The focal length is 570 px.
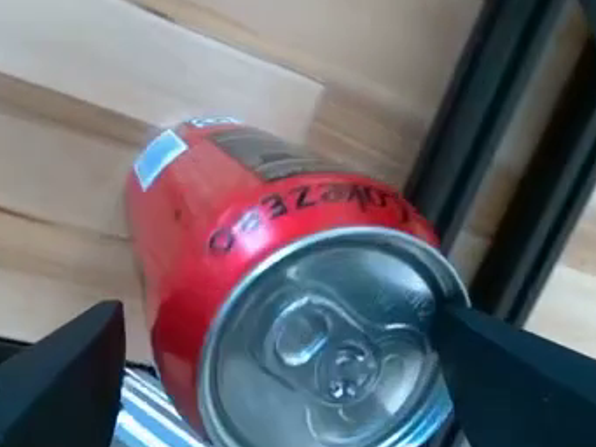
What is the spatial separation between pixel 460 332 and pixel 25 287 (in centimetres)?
16.3

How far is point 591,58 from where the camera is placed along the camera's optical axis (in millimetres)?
235

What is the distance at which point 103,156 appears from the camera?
0.639 ft

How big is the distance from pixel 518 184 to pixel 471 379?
168 mm

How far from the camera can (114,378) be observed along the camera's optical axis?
0.306 ft

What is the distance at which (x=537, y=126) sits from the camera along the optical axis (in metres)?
0.238

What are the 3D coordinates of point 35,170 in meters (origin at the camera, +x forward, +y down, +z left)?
(0.188, -0.018, 0.091)

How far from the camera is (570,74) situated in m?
0.236

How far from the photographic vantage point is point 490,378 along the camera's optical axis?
0.294 ft

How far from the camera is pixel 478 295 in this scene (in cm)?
25.4

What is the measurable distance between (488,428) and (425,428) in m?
0.026

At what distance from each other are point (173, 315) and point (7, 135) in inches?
4.77

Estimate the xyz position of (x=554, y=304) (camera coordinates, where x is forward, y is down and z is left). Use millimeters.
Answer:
(278, 38, -120)

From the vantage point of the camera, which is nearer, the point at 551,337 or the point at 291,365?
the point at 291,365

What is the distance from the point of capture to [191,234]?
0.105 metres

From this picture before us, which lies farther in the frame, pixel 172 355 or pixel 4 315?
pixel 4 315
